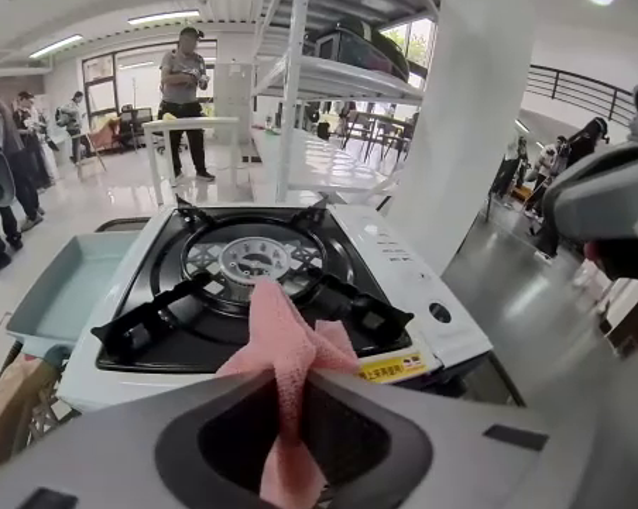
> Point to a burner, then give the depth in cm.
251,261, 20 centimetres
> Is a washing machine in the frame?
No
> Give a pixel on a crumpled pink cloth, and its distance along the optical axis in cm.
283,324, 10 centimetres
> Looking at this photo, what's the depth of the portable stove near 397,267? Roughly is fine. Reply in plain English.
I'd say 22 centimetres.
